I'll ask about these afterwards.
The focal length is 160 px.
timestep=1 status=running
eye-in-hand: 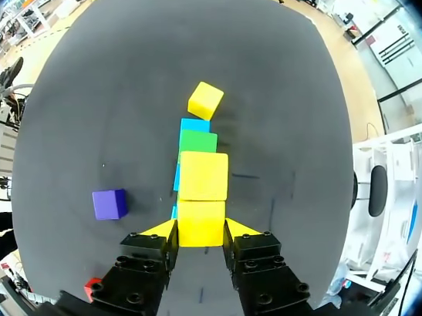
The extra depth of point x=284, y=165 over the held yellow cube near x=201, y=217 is 11 cm.
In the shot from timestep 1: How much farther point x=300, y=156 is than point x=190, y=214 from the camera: 12 cm.
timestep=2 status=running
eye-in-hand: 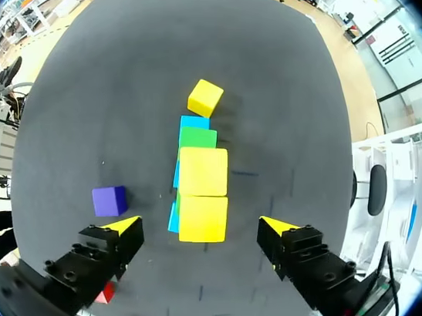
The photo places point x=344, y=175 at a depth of 23 cm.
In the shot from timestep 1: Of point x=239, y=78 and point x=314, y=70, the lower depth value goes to point x=239, y=78.
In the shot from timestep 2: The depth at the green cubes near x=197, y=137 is 13 cm.
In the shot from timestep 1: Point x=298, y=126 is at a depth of 22 cm.
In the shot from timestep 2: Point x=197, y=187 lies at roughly 10 cm from the camera.
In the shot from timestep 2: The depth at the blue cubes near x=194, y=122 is 16 cm.
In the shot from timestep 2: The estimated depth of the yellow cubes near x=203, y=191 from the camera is 10 cm.
